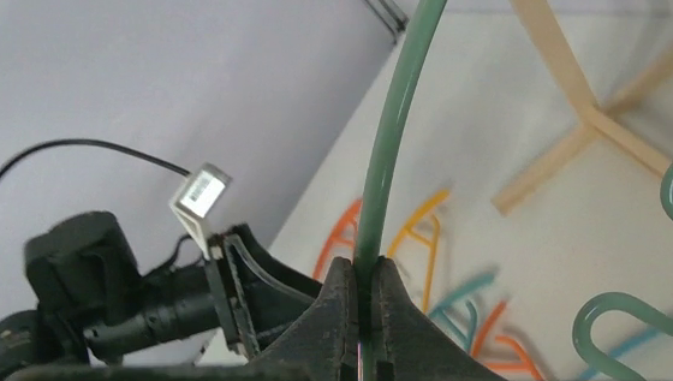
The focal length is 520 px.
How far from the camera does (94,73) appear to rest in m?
0.702

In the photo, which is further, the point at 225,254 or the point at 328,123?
the point at 328,123

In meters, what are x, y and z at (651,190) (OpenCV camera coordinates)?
(0.303, 0.000, 0.475)

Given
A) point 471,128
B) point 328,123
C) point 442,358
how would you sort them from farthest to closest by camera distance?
1. point 328,123
2. point 471,128
3. point 442,358

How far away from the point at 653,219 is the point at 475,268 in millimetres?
184

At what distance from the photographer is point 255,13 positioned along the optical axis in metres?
0.800

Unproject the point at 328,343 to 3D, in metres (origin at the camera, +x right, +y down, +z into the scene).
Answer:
(-0.001, 0.025, 0.085)

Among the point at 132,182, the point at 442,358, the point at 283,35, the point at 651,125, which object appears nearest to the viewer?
the point at 442,358

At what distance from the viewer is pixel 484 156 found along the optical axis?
0.633 metres

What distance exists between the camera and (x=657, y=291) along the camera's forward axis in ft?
1.410

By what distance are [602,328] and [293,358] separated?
1.482 ft

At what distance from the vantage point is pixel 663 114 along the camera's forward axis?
0.504 meters

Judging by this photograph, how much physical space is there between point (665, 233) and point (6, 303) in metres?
0.795

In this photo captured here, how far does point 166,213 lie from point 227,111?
0.182 meters

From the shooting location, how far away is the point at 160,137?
30.41 inches

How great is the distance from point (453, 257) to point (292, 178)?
0.401m

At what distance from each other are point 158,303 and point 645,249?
1.401 feet

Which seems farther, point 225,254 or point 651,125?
point 651,125

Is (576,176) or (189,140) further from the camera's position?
(189,140)

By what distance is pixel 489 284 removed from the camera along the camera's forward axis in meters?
0.542

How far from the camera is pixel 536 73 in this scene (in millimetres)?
642

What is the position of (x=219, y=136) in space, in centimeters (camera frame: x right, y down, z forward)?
(-18.0, -8.3, 82.1)

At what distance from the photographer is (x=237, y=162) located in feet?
2.792
